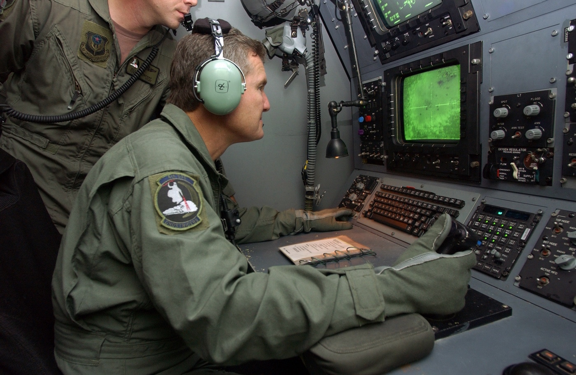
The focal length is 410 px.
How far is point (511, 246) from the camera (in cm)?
91.1
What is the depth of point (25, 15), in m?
1.048
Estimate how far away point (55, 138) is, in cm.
111.8
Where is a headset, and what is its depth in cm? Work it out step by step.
Location: (218, 73)
Opposite edges: (211, 19), (221, 114)
Size in pixels = √((221 − 211)² + (114 − 19)²) = 96 px
Physical size ≈ 20.1 cm
Depth = focal length × physical size / size in pixels = 410 × 20.1 / 96 = 85.8 cm
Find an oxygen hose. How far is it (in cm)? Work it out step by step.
Location: (312, 119)
Opposite edges: (309, 210), (316, 21)
Size in pixels = √((316 − 309)² + (210 − 21)²) = 189 px
Physical size ≈ 68.4 cm
Depth = focal length × physical size / size in pixels = 410 × 68.4 / 189 = 148.4 cm
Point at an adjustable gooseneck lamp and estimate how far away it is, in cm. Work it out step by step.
Location: (335, 133)
Opposite edges: (332, 157), (344, 101)
Size in pixels = √((344 − 332)² + (157 − 101)²) = 57 px
Physical size ≈ 19.3 cm
Depth = focal length × physical size / size in pixels = 410 × 19.3 / 57 = 138.8 cm
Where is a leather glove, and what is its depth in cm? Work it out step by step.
Location: (427, 276)
Opposite edges: (385, 311), (470, 249)
Size in pixels = √((470 − 385)² + (311 − 249)²) = 105 px
Physical size ≈ 18.6 cm
Depth = focal length × physical size / size in pixels = 410 × 18.6 / 105 = 72.6 cm
